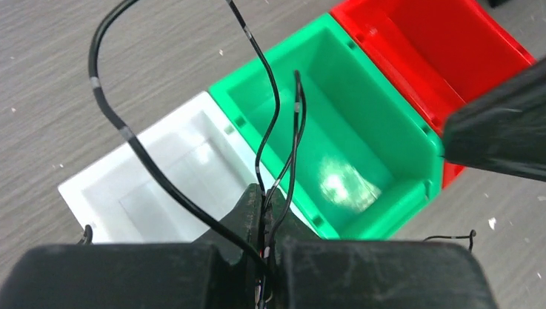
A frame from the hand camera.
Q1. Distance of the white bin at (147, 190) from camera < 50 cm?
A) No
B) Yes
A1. B)

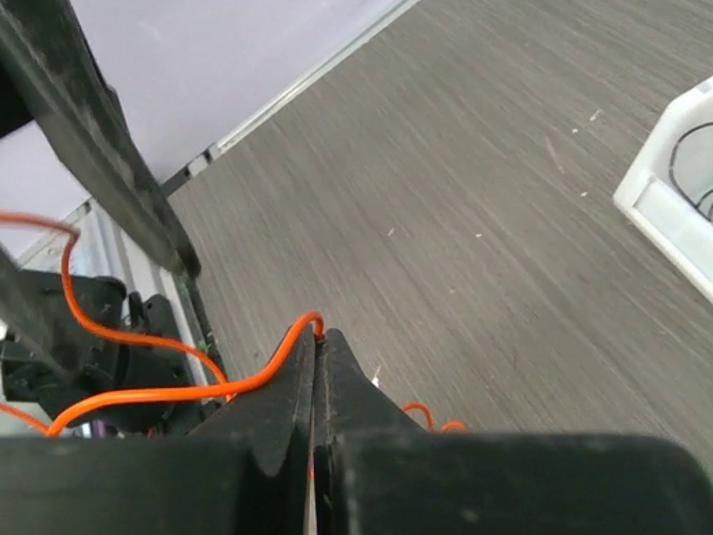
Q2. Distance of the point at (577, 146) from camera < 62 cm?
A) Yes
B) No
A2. A)

